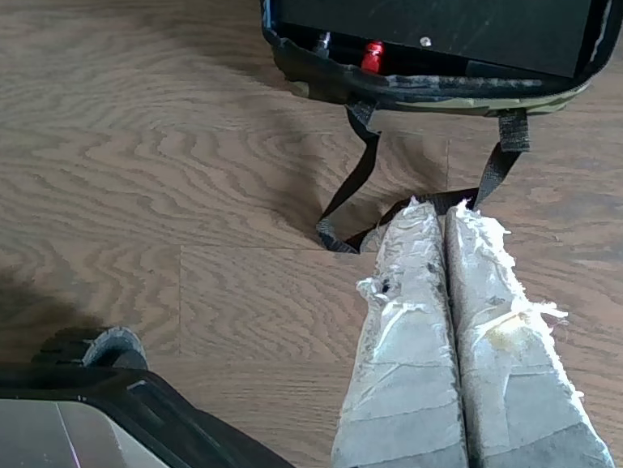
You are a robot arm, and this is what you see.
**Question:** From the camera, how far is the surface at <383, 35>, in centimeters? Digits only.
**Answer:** 43.7

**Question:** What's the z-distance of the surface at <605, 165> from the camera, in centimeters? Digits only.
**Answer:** 53.0

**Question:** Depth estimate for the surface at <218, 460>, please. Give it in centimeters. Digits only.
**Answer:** 40.6

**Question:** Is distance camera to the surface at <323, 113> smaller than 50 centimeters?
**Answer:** no

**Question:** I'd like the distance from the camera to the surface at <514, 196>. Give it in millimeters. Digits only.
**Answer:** 550

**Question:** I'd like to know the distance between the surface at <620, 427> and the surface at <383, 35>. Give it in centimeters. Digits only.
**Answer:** 48.7

